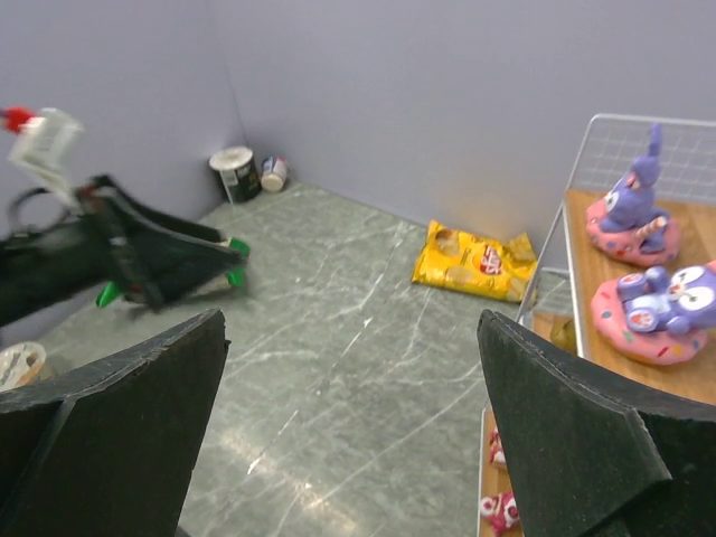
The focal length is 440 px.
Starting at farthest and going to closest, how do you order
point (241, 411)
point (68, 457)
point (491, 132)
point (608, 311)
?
point (491, 132) > point (241, 411) > point (608, 311) > point (68, 457)

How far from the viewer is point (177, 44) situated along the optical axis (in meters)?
0.88

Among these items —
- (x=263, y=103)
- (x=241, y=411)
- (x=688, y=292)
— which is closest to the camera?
(x=688, y=292)

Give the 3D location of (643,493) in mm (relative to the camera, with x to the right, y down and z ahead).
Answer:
(39, 32, 62)

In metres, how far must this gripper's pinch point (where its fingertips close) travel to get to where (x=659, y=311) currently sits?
0.20

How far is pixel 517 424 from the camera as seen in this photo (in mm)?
111

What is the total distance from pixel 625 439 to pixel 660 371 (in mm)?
235

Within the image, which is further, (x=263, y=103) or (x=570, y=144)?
(x=263, y=103)

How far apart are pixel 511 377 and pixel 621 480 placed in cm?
4.9

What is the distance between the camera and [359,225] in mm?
1001

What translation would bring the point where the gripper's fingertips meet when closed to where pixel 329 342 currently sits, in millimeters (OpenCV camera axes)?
(-60, 118, 631)

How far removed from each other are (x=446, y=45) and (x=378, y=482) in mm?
680

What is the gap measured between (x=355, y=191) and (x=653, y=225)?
0.82 m

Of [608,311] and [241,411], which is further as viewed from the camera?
[241,411]

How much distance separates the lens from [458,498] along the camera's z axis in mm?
591

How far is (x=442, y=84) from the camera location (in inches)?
30.01

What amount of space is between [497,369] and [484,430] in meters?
0.58

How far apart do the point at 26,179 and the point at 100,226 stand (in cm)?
56.6

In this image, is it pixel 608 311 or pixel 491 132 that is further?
pixel 491 132

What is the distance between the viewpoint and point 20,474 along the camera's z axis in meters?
0.06

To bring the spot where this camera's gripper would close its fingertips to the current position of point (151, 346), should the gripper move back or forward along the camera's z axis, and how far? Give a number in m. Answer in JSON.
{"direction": "back", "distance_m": 0.042}

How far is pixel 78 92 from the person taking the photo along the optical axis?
756mm

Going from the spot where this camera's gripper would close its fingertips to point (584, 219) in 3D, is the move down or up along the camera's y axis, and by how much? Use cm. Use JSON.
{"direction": "up", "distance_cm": 5.5}

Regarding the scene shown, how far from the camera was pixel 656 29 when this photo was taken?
1.810ft

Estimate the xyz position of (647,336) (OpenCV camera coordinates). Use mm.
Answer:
(160, 40, 247)

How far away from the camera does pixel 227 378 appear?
73.7 cm

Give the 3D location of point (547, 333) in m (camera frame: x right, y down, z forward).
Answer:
(0.196, 0.073, 0.473)
